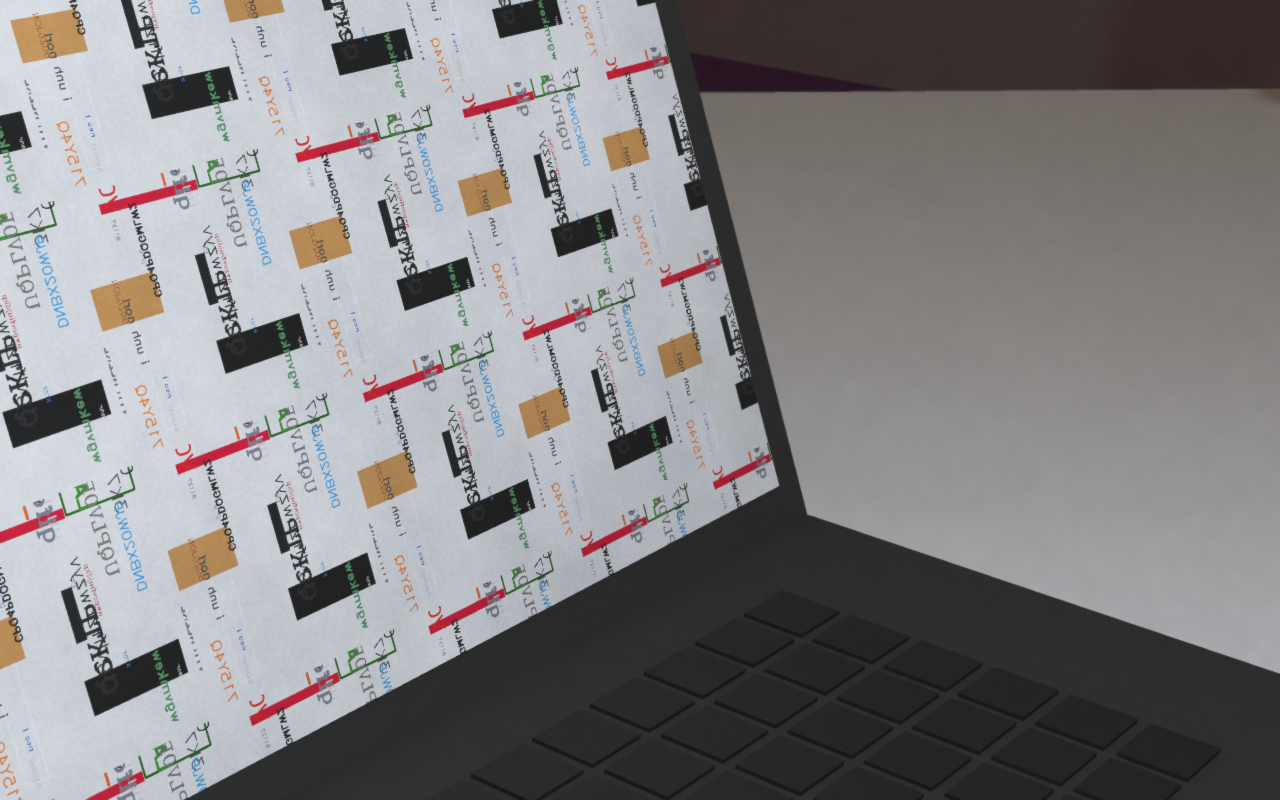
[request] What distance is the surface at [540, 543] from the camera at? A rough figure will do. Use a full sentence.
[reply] The surface at [540, 543] is at a depth of 51cm.
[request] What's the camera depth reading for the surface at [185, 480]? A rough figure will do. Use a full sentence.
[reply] The surface at [185, 480] lies at roughly 44cm from the camera.
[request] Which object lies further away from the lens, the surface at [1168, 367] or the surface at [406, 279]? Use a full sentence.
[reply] Between the surface at [1168, 367] and the surface at [406, 279], the more distant from the lens is the surface at [1168, 367].
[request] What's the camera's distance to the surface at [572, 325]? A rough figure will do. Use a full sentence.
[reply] The camera is separated from the surface at [572, 325] by 53cm.
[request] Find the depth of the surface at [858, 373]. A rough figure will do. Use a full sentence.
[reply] The surface at [858, 373] appears at a camera distance of 72cm.
